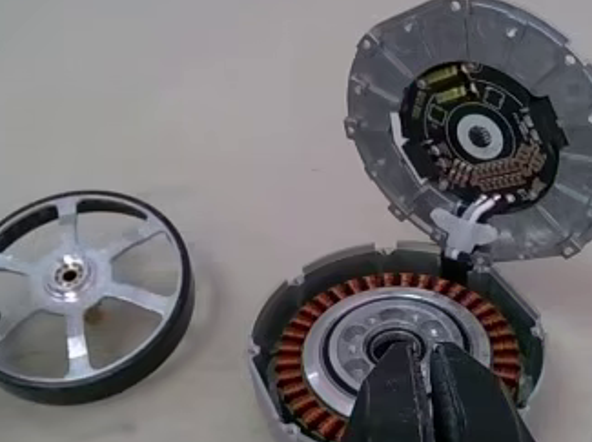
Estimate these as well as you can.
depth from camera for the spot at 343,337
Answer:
roughly 23.0 cm
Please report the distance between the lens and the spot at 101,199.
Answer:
roughly 29.2 cm
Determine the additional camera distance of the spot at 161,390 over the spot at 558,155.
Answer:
roughly 4.5 cm
